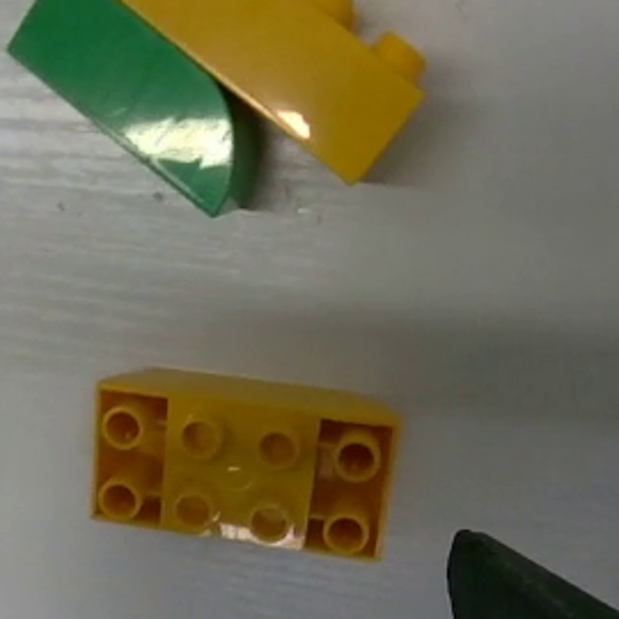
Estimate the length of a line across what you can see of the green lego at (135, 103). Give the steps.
Actual size: about 1.8 cm
Endpoints: (111, 134), (179, 50)
Apparent size = sqrt((179 - 111)^2 + (134 - 50)^2) = 108 px
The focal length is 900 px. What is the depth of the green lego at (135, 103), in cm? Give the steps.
Distance = focal length * actual size / apparent size = 900 * 1.8 / 108 = 15.0 cm
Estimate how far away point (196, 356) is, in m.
0.20
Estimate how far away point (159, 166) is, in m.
0.16
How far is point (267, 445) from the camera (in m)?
0.18
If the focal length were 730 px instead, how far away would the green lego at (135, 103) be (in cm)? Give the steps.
Distance = focal length * actual size / apparent size = 730 * 1.8 / 108 = 12.2 cm
